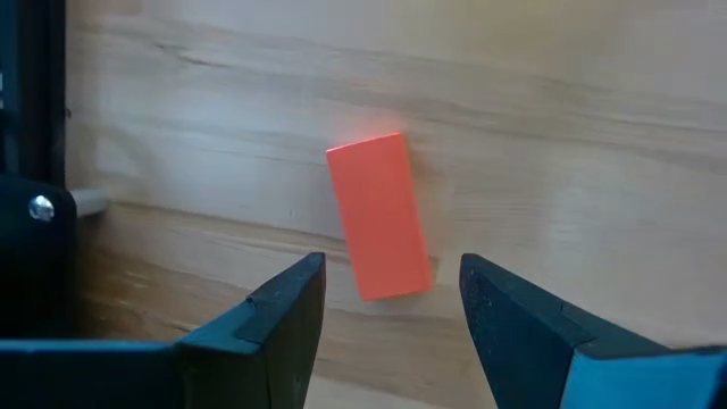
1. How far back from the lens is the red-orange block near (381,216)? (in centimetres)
I'd say 13.8 centimetres.
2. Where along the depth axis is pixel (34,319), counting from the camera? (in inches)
6.0 inches, roughly.
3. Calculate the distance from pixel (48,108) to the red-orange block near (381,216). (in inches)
approx 5.8 inches
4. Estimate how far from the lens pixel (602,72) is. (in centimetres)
The depth is 13.2 centimetres.
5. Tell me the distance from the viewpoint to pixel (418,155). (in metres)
Estimated at 0.144 metres.
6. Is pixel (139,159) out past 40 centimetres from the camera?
No
